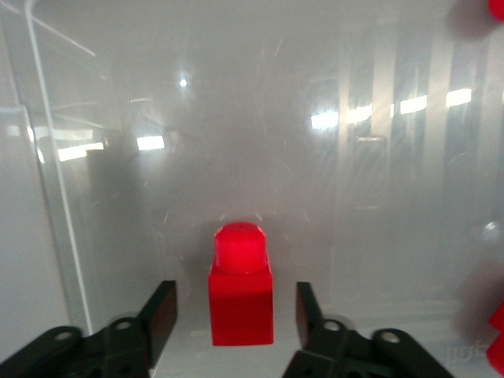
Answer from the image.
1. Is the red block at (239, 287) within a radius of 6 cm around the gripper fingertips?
yes
